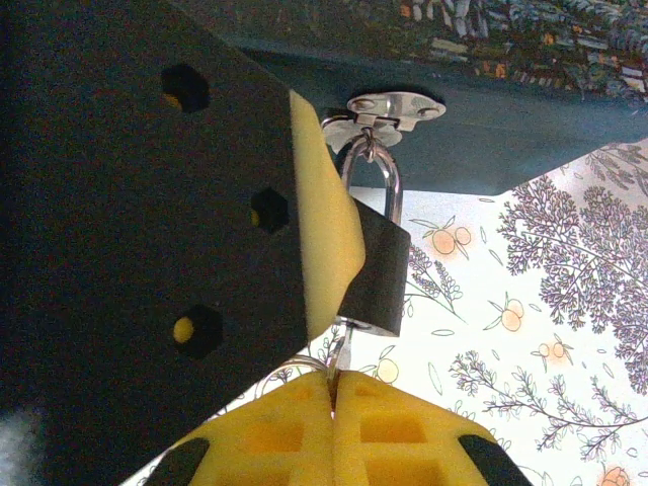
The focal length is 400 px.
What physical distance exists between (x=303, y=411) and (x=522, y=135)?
9.5 centimetres

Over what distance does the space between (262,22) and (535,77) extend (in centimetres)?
5.7

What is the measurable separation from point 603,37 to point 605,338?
6.32 inches

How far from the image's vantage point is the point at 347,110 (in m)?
0.087

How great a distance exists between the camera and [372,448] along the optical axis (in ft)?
0.204

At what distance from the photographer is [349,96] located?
82mm

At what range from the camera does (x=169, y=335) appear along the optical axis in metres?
0.041

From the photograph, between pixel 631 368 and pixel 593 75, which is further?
pixel 631 368

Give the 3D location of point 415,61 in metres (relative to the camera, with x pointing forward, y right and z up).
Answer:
(0.076, 0.017, 0.035)

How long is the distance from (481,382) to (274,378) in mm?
89

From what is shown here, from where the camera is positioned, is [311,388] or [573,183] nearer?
[311,388]

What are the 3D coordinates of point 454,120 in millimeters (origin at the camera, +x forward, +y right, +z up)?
(94, 30, 29)

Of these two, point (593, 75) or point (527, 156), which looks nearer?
point (593, 75)

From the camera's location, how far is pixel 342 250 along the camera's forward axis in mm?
65

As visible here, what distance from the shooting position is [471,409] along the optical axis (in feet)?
0.531

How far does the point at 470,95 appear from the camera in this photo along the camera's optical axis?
0.082 meters

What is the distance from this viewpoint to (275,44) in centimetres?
6.9
